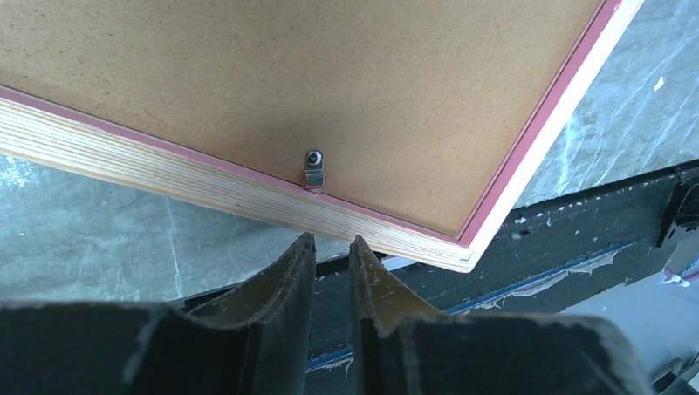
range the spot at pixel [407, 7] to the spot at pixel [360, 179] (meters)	0.070
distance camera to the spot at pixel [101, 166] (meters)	0.111
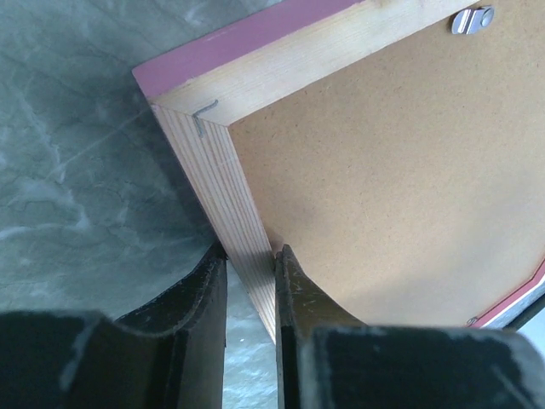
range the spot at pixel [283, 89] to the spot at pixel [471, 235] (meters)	0.216
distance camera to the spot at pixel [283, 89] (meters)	0.097
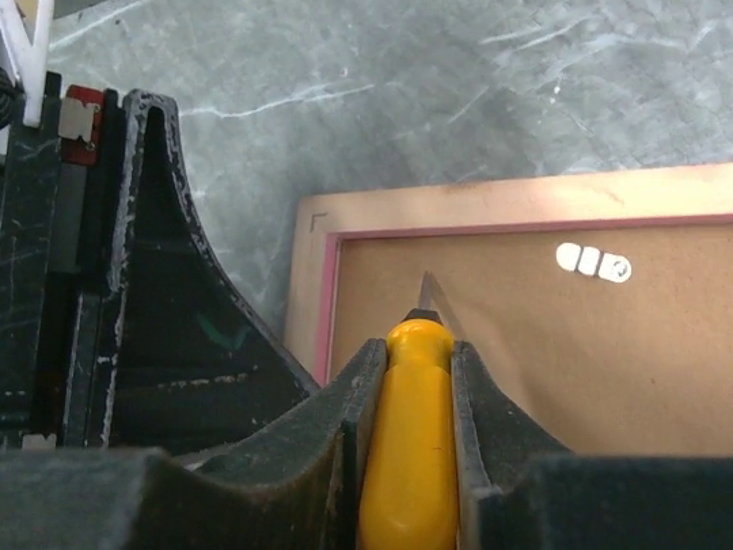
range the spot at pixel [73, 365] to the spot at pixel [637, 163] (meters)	0.176
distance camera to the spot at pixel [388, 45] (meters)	0.251
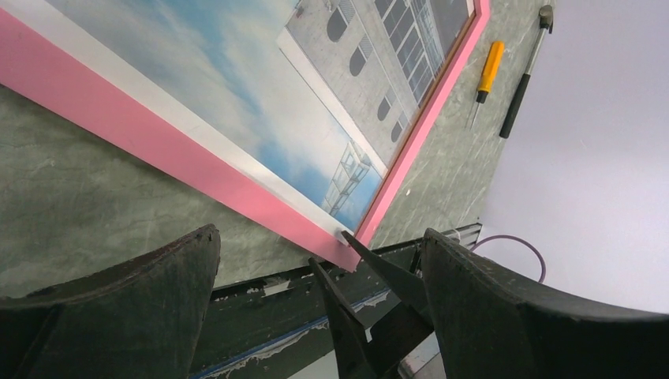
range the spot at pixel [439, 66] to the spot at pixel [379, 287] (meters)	0.283
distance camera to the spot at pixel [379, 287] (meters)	0.456
